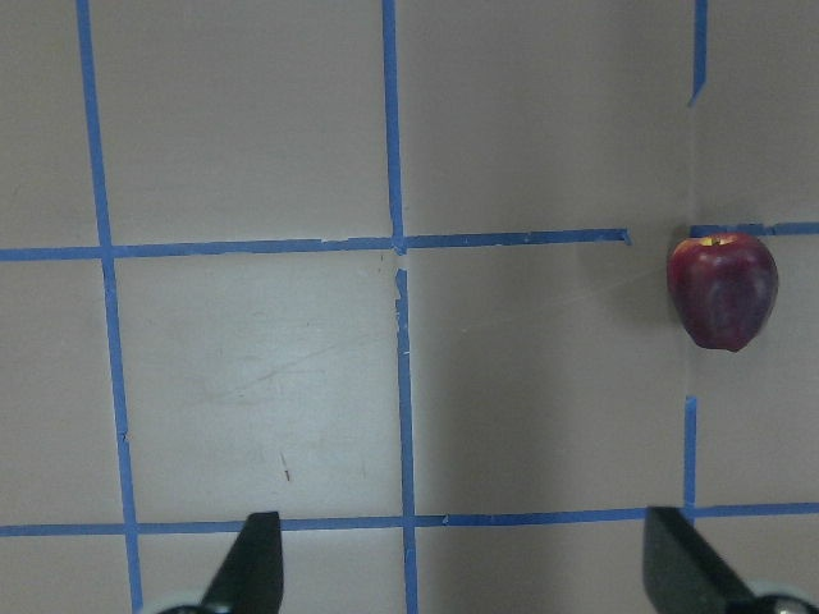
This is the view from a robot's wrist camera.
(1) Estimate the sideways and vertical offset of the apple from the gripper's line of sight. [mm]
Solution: Right 205 millimetres; up 50 millimetres
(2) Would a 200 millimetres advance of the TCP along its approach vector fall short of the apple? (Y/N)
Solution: Y
